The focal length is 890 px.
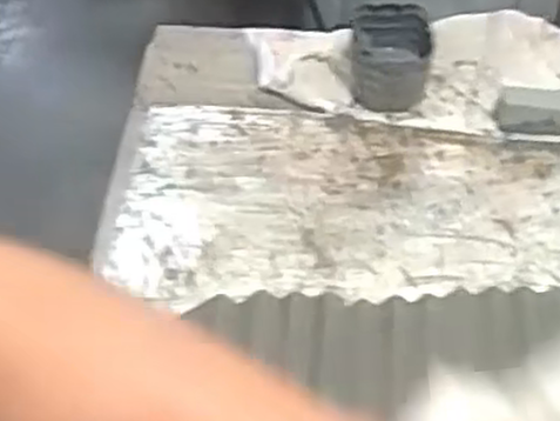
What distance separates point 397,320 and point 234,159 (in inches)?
9.01

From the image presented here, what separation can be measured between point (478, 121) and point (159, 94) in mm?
264

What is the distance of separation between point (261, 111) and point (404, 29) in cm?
13.3

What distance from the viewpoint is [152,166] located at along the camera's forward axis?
68.2cm

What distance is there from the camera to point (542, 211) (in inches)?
25.11

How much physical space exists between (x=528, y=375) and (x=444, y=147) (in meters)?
0.277

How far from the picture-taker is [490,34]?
0.753 meters

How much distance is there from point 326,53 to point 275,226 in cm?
20.5

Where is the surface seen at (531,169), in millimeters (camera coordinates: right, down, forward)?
(194, -31, 670)

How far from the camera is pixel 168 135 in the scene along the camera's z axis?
27.75 inches

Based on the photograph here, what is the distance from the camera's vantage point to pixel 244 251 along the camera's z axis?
0.618 metres

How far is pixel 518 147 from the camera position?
68.9 centimetres

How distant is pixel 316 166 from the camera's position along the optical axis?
0.678 m

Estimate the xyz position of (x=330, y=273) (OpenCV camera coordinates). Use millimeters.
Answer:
(35, 43, 601)

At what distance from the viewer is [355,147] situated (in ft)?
2.262

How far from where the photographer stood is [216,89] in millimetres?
755

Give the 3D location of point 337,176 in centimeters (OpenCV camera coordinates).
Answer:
(4.4, -2.5, 67.0)
